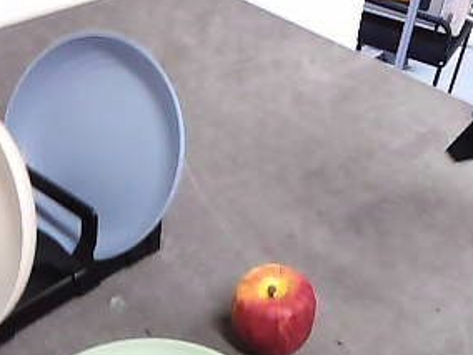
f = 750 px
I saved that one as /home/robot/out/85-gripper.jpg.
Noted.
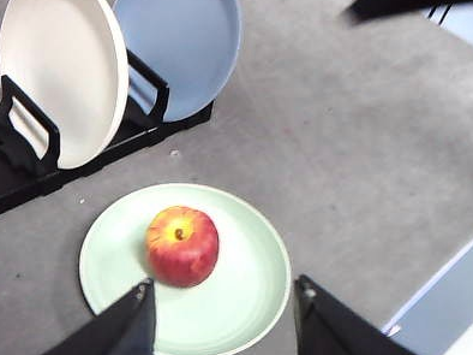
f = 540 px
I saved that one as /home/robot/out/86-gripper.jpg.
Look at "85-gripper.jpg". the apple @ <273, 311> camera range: 58.5 centimeters
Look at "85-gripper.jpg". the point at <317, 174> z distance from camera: 85.6 centimeters
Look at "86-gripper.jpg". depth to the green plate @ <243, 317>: 51.2 centimeters
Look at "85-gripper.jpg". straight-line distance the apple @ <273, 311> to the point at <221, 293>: 10.7 centimeters
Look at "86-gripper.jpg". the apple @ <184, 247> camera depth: 48.4 centimeters
